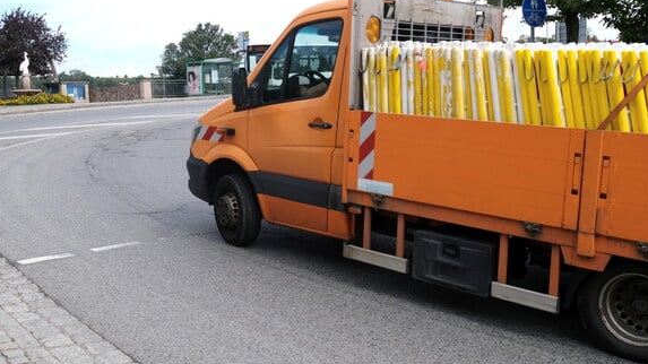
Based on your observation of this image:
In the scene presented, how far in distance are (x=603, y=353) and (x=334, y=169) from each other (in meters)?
2.55

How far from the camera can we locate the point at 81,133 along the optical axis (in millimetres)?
19955

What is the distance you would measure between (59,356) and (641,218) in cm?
369

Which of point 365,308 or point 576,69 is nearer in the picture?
point 576,69

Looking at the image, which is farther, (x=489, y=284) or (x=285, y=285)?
(x=285, y=285)

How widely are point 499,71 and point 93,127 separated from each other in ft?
64.3

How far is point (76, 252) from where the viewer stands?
22.7 feet

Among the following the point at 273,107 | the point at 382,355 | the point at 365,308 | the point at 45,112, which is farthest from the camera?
the point at 45,112

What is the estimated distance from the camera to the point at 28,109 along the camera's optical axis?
1293 inches

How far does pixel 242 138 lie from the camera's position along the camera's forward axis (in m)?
6.97

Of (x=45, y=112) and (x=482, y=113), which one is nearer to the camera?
(x=482, y=113)

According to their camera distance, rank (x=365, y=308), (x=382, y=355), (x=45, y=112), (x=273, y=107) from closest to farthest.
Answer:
(x=382, y=355), (x=365, y=308), (x=273, y=107), (x=45, y=112)

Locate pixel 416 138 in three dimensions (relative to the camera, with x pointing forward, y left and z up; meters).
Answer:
(5.21, -0.70, 0.33)

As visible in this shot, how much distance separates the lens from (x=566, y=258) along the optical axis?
14.8ft

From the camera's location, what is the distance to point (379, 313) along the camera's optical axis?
5255 millimetres

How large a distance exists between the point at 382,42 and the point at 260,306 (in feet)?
8.25

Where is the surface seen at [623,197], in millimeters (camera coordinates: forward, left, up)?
(4179, -1788, -89)

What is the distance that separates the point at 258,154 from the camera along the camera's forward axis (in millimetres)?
6756

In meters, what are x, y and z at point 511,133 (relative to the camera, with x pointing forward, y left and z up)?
(4.63, -1.25, 0.32)

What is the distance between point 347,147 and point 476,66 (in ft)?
4.32

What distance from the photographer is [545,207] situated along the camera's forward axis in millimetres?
4503

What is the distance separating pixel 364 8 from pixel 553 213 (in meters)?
2.45

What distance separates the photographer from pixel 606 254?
4.34m
